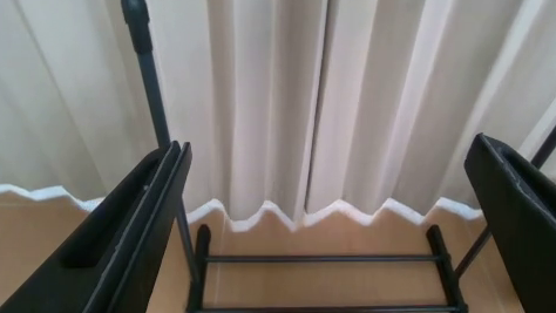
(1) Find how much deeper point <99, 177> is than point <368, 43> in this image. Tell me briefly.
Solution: Around 353 mm, I think.
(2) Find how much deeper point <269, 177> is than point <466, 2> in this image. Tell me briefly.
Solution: Around 376 mm, I think.
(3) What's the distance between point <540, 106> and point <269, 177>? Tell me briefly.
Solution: approx 774 mm
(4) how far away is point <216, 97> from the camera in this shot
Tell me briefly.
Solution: Close to 955 mm.
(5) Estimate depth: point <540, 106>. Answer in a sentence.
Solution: It's about 966 mm away.
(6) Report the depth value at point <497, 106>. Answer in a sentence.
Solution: It's about 1024 mm away.
